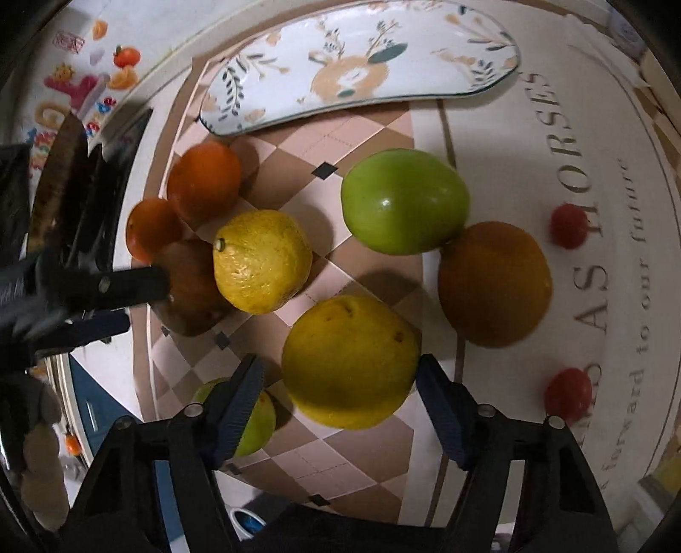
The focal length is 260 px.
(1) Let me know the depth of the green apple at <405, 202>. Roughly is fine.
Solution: 10cm.
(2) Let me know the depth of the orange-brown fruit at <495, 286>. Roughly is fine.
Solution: 8cm.
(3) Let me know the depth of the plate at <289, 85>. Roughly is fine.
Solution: 17cm.
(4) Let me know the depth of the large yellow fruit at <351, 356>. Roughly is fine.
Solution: 10cm.
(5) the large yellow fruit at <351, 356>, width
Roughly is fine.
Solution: 6cm.
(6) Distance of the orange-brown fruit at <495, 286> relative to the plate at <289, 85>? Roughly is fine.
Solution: 22cm.
